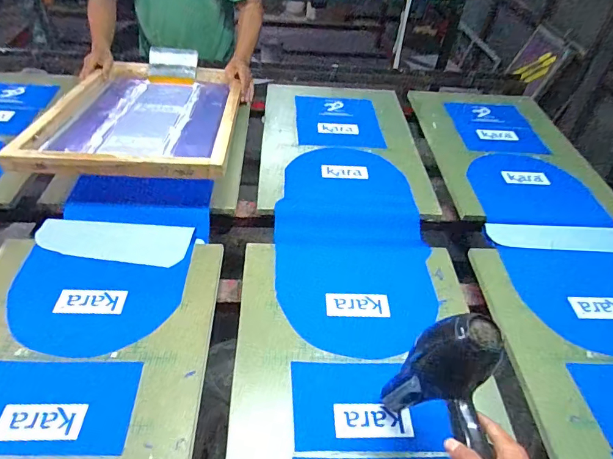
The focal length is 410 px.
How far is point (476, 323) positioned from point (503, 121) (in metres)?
1.013

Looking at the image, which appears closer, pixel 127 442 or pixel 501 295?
pixel 127 442

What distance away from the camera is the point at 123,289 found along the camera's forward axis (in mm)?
803

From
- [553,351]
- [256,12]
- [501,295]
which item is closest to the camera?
[553,351]

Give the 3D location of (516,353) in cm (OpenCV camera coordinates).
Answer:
(38.2, 22.5, 74.8)

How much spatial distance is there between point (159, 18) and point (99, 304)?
1.055 meters

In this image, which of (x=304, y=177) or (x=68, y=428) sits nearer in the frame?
(x=68, y=428)

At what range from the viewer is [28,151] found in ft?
2.829

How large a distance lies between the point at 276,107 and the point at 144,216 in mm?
571

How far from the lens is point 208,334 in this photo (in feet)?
2.434

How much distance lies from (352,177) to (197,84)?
2.024ft

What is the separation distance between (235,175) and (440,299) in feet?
1.826

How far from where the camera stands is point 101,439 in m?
0.603

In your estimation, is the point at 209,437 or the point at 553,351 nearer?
the point at 209,437

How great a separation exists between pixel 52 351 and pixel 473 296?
0.812m

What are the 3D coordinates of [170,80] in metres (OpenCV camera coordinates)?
(-0.442, -0.486, 1.342)

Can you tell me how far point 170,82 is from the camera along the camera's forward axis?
4.352 feet

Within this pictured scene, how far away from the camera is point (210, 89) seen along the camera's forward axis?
1.300 m

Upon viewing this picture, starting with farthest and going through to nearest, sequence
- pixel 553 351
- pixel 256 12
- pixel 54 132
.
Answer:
pixel 256 12 > pixel 54 132 > pixel 553 351

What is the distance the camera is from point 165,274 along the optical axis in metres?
0.835

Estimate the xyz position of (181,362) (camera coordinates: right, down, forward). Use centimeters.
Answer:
(-21.1, 22.5, 69.6)

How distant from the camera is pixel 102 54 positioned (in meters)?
1.276

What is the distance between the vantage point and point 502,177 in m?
1.104
